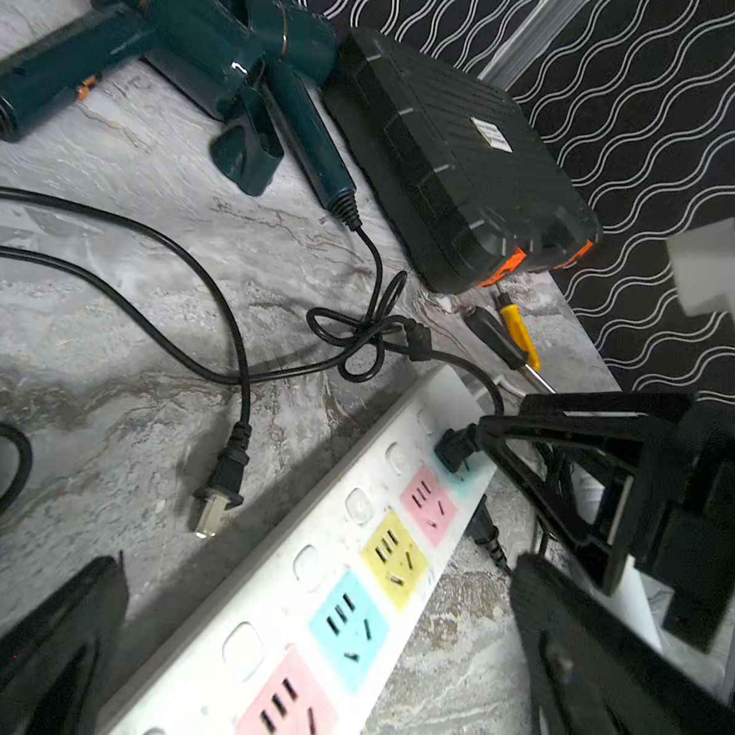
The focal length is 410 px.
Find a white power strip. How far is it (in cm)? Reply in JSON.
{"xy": [278, 662], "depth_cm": 16.5}
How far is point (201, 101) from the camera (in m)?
0.327
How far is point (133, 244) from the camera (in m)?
0.250
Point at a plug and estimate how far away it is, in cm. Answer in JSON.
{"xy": [222, 496], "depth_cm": 19.0}
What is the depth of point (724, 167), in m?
0.496
